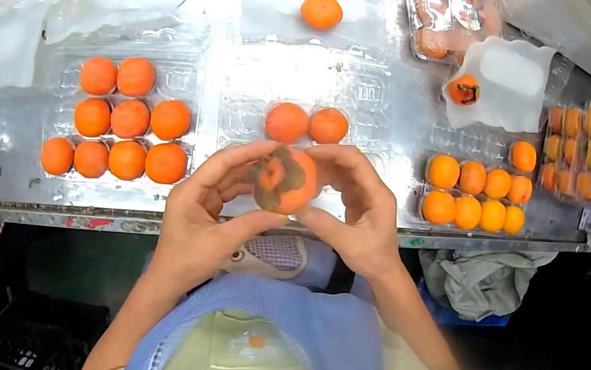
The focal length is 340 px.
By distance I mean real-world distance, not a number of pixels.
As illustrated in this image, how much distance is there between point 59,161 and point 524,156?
0.68 m

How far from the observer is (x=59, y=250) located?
3.409 feet

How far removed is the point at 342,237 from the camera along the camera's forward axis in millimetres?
251

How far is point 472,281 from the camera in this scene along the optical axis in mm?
930

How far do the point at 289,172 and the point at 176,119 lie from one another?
0.699 feet

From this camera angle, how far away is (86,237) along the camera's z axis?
1.01 meters

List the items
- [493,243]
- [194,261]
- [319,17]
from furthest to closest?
[493,243] > [319,17] > [194,261]

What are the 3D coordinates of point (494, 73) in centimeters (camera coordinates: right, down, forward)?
(28.8, -17.1, 41.9)

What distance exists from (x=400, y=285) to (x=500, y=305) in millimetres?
1114

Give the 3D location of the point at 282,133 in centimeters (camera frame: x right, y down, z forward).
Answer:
(-1.6, -6.3, 41.4)

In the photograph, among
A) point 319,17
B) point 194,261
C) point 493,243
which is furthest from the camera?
point 493,243

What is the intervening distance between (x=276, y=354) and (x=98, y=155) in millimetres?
320

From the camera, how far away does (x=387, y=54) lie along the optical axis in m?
0.45

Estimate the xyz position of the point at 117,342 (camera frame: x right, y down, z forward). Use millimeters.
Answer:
(-159, 136, 251)

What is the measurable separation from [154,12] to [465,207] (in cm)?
50.6

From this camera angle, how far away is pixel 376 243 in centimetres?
26.3

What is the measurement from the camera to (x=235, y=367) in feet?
0.67

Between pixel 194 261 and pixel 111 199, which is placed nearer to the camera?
pixel 194 261

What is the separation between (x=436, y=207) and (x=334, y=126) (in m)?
0.18

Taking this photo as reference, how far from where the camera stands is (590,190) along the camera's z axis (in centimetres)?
39.0

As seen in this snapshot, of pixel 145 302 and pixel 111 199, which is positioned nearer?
pixel 145 302

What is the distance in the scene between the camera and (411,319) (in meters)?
0.30

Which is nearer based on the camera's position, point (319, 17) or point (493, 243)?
point (319, 17)
